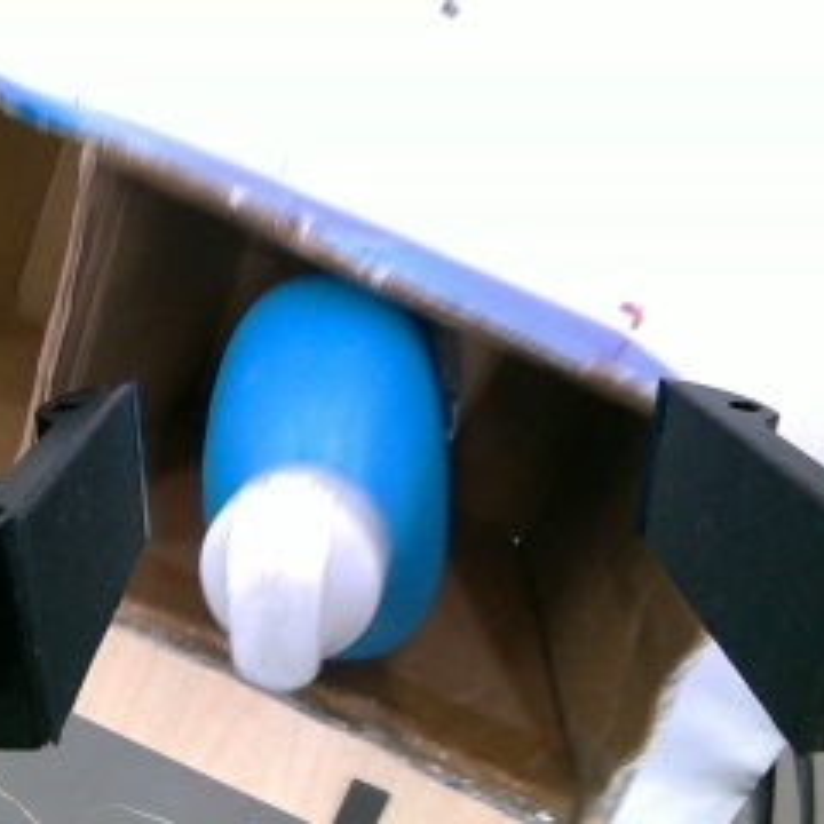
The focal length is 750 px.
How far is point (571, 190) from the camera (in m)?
0.29
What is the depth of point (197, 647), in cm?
18.3
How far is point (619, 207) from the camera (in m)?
0.29
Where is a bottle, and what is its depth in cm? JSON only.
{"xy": [327, 489], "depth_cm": 13.7}
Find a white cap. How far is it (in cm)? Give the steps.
Position in the image: (296, 544)
Edge pixels: (224, 506), (355, 637)
Size in pixels = sqrt((355 - 224)**2 + (637 - 506)**2) = 185 px
Actual size ~ 3.4 cm
Depth = focal length * actual size / size in pixels = 750 * 3.4 / 185 = 13.8 cm
